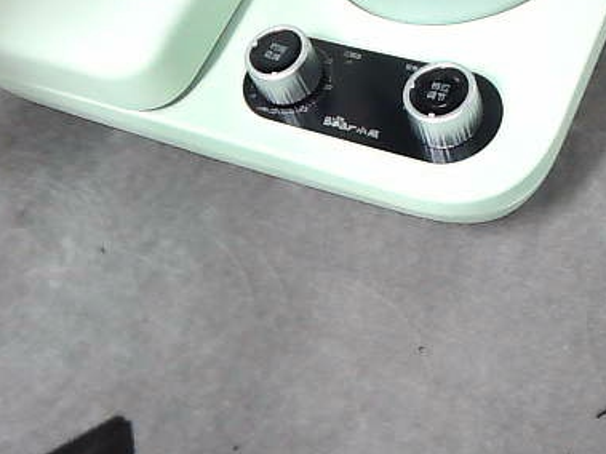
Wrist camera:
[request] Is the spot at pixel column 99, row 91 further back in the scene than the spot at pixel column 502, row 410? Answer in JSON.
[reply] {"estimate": true}
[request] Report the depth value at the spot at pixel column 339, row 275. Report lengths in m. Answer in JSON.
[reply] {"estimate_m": 0.373}
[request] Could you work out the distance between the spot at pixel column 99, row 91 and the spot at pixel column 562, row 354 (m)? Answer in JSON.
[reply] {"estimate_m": 0.263}
